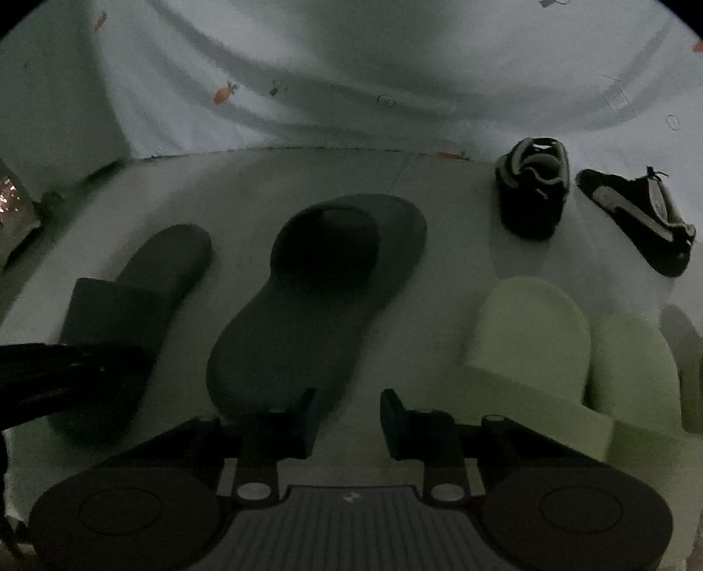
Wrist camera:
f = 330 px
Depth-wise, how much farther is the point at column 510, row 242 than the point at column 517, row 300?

4.8 cm

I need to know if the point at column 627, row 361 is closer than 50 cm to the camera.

yes

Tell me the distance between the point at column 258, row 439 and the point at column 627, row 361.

27.2 cm

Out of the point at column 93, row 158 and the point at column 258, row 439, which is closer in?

the point at column 258, row 439

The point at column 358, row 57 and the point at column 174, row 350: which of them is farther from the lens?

the point at column 358, row 57

